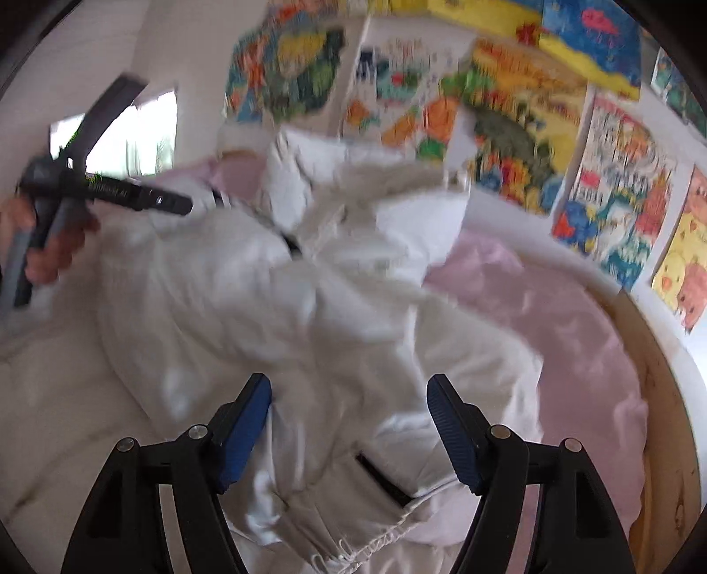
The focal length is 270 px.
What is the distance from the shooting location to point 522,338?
0.868 ft

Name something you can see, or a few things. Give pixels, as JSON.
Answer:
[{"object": "jacket", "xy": [221, 300]}]

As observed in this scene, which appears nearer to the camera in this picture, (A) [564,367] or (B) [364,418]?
(B) [364,418]

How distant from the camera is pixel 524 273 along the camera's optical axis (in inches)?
15.05

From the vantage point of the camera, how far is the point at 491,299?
0.320 m

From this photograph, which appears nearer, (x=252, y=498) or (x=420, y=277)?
(x=252, y=498)

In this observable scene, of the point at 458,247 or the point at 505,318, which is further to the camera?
the point at 458,247

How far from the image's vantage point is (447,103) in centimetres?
41.7

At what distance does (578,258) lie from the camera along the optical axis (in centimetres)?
40.9

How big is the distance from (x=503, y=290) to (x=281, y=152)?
373mm

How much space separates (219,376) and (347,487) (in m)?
0.082

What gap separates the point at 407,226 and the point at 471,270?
0.164m

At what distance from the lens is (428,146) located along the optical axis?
1.616 feet

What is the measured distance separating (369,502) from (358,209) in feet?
0.879

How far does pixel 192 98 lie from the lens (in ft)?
2.556

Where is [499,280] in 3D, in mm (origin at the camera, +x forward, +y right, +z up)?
(357, 224, 36)

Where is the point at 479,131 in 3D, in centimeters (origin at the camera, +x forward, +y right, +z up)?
(41.7, 26.4, 35.3)

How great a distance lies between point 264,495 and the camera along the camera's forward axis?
85 millimetres
